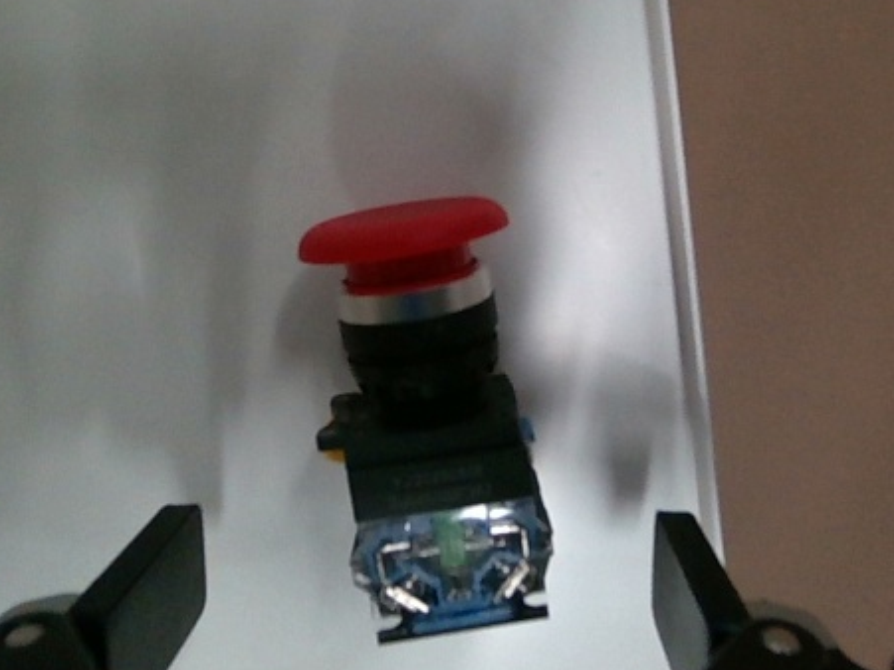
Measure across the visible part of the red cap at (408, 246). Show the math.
True size ~ 3.4 cm
Opposite edges: (308, 262), (489, 235)
Size in the image = sqrt((489 - 308)**2 + (262 - 235)**2) = 183 px
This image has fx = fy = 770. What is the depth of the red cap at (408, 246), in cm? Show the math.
Depth = focal length * true size / size in the image = 770 * 3.4 / 183 = 14.3 cm
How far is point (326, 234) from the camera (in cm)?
14.3
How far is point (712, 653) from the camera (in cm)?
11.3
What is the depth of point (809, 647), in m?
0.104
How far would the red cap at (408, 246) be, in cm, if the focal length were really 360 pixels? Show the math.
Depth = focal length * true size / size in the image = 360 * 3.4 / 183 = 6.7 cm
